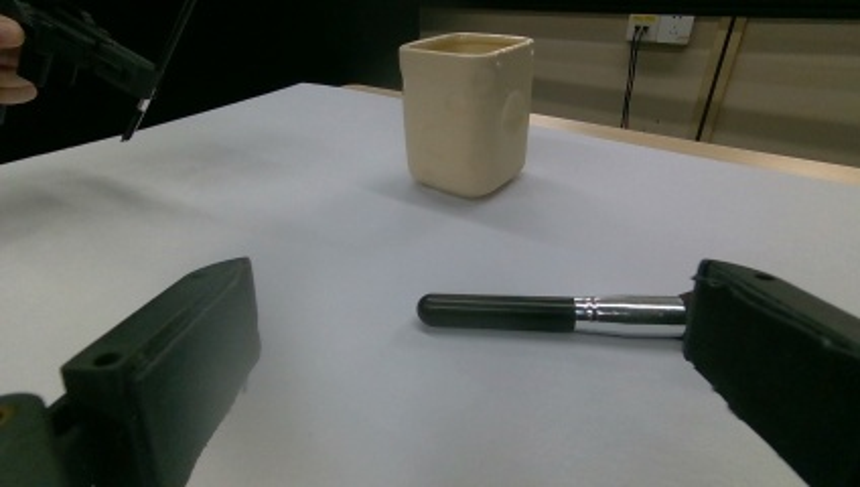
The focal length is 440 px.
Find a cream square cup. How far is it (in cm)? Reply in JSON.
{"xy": [463, 70], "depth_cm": 29.0}
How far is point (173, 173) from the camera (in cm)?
42.1
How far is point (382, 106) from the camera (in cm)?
57.1
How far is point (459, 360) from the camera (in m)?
0.213
